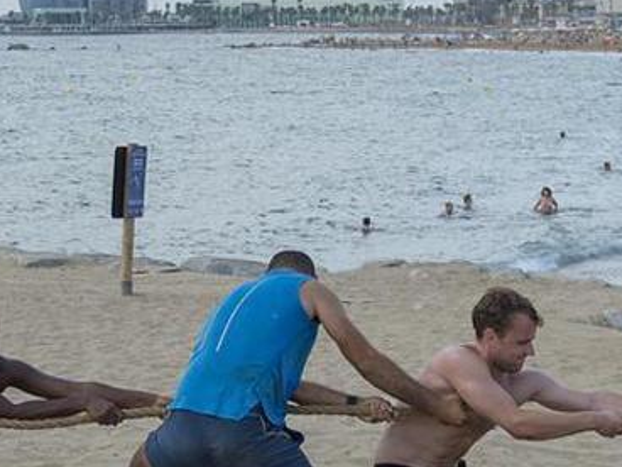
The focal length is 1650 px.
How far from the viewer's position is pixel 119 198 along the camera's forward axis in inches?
684

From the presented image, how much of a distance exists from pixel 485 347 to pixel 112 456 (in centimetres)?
428

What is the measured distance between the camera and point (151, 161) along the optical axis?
53176mm

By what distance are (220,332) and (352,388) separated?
6.40 meters

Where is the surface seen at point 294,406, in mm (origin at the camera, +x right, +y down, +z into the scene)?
(-62, 688, 6587)

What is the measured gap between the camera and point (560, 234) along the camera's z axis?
3253 centimetres

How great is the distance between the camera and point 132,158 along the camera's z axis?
1730 cm

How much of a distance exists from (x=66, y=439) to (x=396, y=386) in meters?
4.89

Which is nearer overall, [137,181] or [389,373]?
[389,373]

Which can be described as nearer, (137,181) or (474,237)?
(137,181)

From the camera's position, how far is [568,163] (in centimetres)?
5065

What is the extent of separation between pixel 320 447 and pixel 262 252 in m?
22.0

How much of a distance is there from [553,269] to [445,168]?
23.1 metres

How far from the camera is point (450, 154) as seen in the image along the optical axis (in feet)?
183

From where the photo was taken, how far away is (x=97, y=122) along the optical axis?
76.8 m

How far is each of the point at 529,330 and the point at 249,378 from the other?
42.1 inches

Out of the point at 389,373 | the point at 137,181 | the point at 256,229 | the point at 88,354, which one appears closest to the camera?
the point at 389,373

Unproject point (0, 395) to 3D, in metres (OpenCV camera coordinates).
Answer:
(-1.25, 0.65, 6.76)

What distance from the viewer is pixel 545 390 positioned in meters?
6.30

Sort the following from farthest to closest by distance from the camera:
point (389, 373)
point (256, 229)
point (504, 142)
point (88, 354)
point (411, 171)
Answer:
point (504, 142) → point (411, 171) → point (256, 229) → point (88, 354) → point (389, 373)

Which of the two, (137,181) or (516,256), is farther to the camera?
(516,256)

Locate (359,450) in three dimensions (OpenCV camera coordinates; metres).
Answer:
(0.30, 1.32, 10.10)

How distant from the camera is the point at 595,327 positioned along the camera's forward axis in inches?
623
